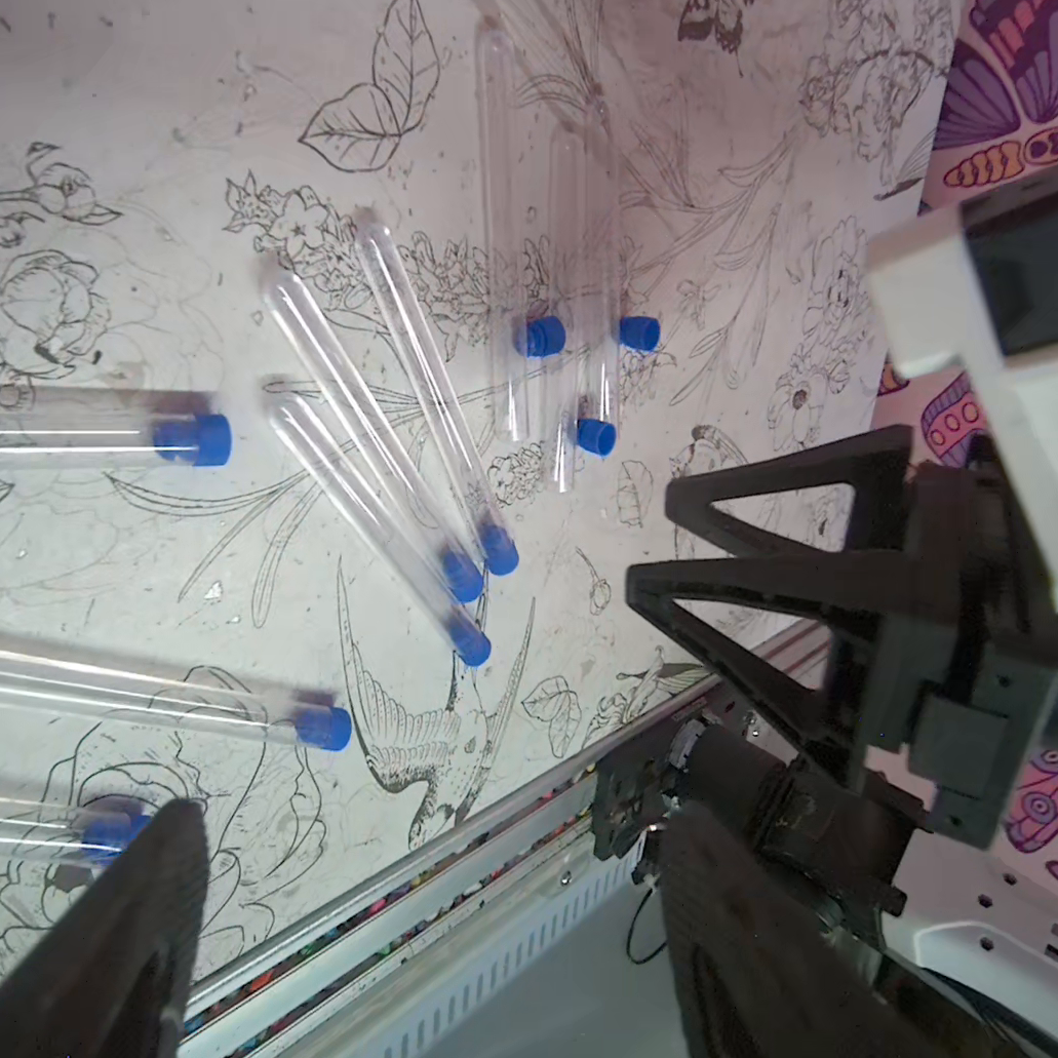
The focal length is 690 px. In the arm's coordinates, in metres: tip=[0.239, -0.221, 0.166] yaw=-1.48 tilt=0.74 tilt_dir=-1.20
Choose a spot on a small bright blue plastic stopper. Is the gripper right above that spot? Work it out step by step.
Small bright blue plastic stopper: pixel (464, 576)
Where the gripper would land: (98, 518)
Error right in the image ≈ 0.139 m
Error up in the image ≈ -0.059 m
Image right, in the arm's axes = (cos(yaw), sin(yaw)) = (cos(-1.48), sin(-1.48)) = (0.091, -0.996)
Image up, in the arm's axes = (-sin(yaw), cos(yaw)) = (0.996, 0.091)
Move = error right × image right + error up × image up = 0.139 × (0.091, -0.996) + (-0.059) × (0.996, 0.091) = (-0.046, -0.144) m
Target = tip + move = (0.239, -0.221) + (-0.046, -0.144) = (0.193, -0.365) m
Length of the move = √((-0.046)² + (-0.144)²) = 0.151 m
Lined up (within 0.02 m)? 0.151 ≥ 0.02, so no
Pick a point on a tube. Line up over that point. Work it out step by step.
Tube: pixel (382, 264)
Where the gripper would land: (98, 518)
Error right in the image ≈ 0.103 m
Error up in the image ≈ 0.067 m
Image right, in the arm's axes = (cos(yaw), sin(yaw)) = (cos(-1.48), sin(-1.48)) = (0.091, -0.996)
Image up, in the arm's axes = (-sin(yaw), cos(yaw)) = (0.996, 0.091)
Move = error right × image right + error up × image up = 0.103 × (0.091, -0.996) + 0.067 × (0.996, 0.091) = (0.076, -0.096) m
Target = tip + move = (0.239, -0.221) + (0.076, -0.096) = (0.315, -0.317) m
Length of the move = √(0.076² + (-0.096)²) = 0.122 m
Already lined up (within 0.02 m)? 0.122 ≥ 0.02, so no
